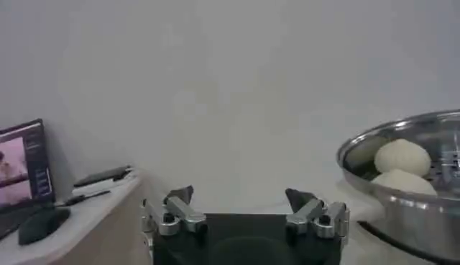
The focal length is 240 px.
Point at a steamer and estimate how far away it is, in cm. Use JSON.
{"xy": [424, 222], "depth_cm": 23.4}
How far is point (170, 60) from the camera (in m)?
0.67
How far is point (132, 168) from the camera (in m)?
0.72
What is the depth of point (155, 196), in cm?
74.8
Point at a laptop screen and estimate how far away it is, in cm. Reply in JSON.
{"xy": [25, 165], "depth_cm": 70.4}
